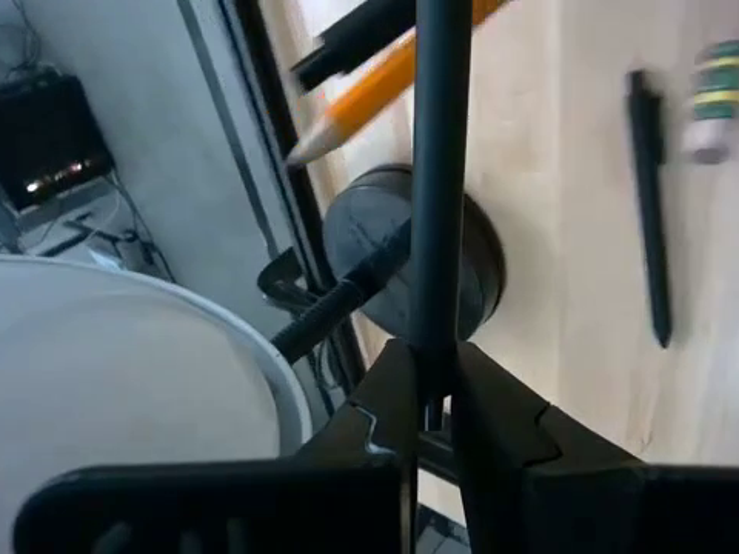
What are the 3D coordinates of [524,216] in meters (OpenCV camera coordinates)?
(0.087, -0.034, 0.273)

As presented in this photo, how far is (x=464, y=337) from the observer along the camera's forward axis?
1.032 feet

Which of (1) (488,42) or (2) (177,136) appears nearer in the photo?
(1) (488,42)

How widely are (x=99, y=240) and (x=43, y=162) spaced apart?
2.508 feet

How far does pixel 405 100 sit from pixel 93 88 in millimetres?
2525

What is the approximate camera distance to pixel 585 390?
313mm

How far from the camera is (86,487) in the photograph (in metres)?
0.035

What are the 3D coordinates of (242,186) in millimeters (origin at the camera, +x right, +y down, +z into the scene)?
(-495, -355, 2003)

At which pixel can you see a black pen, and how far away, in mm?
[353,37], 102 mm

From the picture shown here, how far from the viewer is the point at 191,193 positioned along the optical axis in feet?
7.524

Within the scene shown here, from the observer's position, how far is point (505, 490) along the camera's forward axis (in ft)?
0.207

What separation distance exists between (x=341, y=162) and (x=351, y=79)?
61 millimetres

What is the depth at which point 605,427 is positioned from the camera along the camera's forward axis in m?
0.319

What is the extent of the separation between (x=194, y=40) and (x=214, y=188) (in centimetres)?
60.8

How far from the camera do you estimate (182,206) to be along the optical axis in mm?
2426

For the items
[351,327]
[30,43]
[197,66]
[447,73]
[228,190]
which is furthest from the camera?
[30,43]

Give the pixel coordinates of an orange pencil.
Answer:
(385, 77)

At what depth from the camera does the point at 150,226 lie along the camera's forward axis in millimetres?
2786

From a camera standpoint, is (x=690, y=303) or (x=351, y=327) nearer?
(x=690, y=303)
